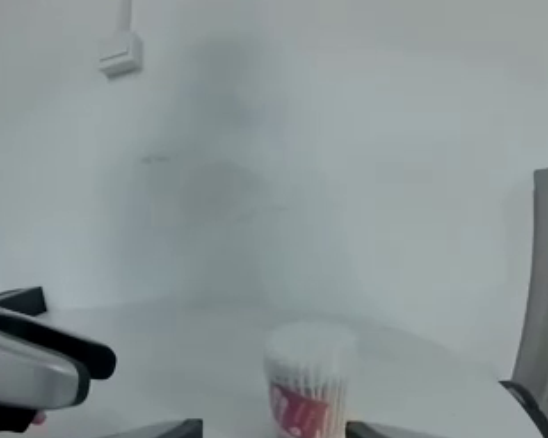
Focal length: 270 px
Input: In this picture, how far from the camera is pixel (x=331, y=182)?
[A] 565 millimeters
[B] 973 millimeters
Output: [A] 565 millimeters
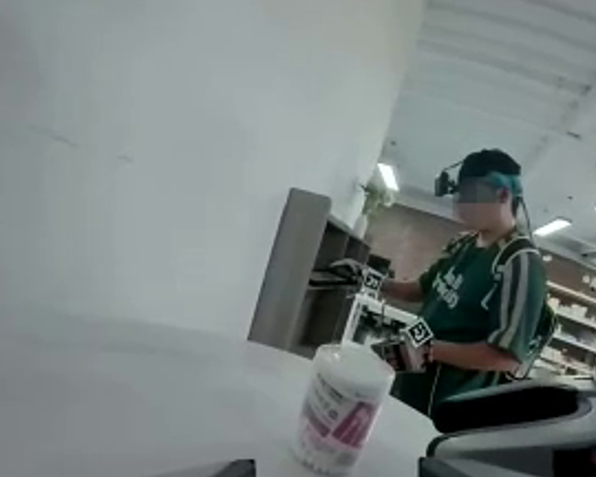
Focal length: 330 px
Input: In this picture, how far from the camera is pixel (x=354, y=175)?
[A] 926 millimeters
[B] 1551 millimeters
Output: [B] 1551 millimeters
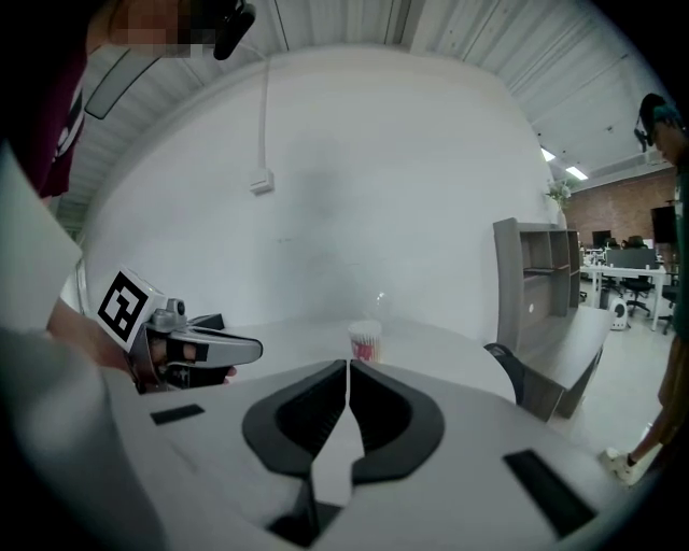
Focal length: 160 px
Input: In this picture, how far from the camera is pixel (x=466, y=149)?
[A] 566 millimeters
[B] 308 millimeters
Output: [A] 566 millimeters
